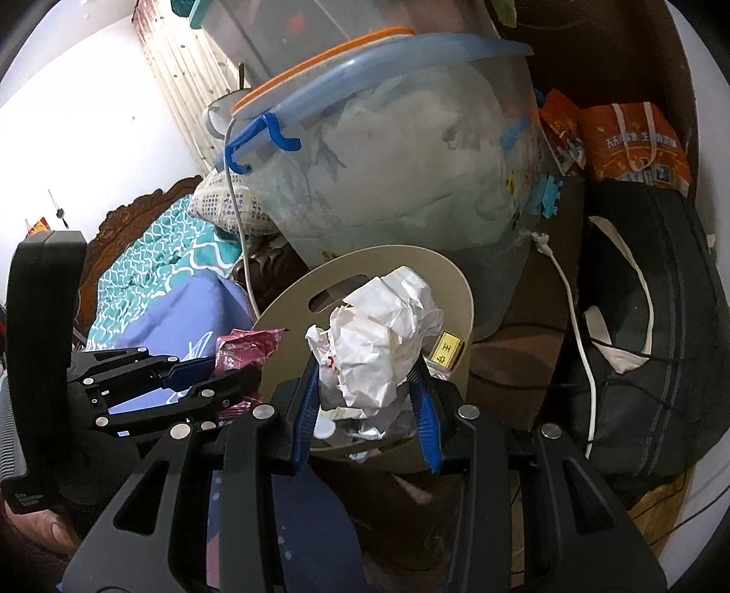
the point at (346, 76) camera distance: 17.8 centimeters.
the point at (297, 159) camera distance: 29.9 centimeters.
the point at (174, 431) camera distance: 5.9 centimeters.
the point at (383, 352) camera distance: 8.9 centimeters.
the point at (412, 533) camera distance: 23.1 centimeters.
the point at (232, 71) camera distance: 104.9 centimeters.
